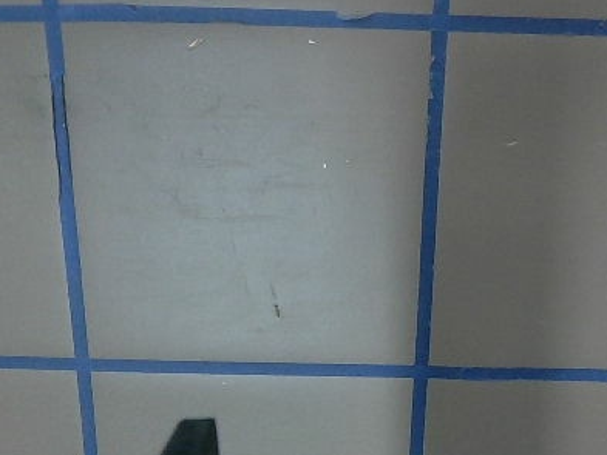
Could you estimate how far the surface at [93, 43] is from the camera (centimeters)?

47.1 centimeters.

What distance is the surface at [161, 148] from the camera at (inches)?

It's about 19.0 inches away.

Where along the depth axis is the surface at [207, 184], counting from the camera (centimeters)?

48.7 centimeters from the camera.

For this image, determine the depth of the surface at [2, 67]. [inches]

Estimated at 18.9 inches.

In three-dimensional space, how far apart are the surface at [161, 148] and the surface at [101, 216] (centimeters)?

I get 6.3 centimeters.

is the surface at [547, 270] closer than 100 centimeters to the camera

yes

